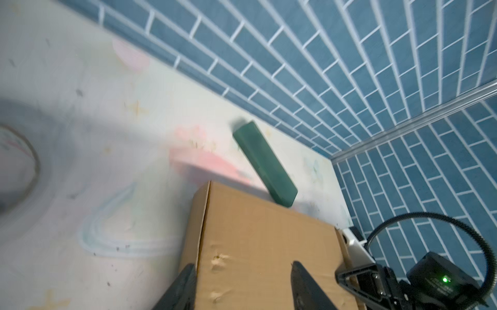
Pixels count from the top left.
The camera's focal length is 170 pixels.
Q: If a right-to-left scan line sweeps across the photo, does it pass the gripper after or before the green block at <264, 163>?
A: after
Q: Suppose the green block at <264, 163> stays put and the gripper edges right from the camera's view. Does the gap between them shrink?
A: yes
